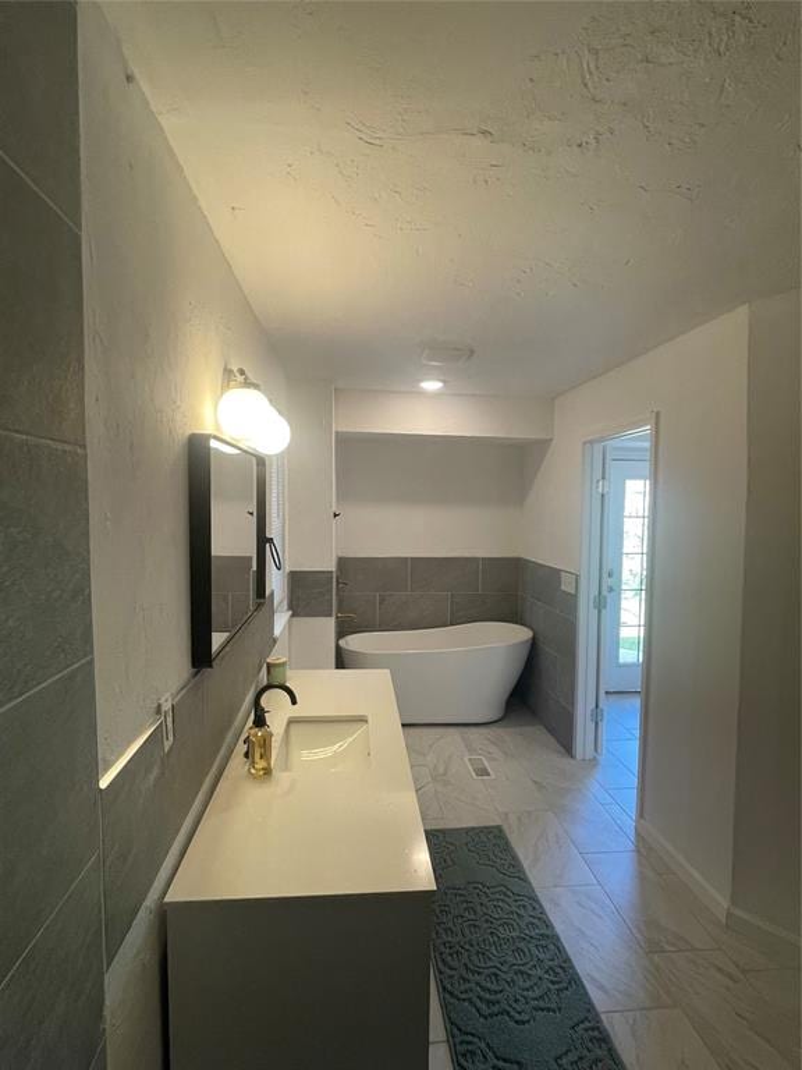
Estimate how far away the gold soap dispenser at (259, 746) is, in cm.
139.6
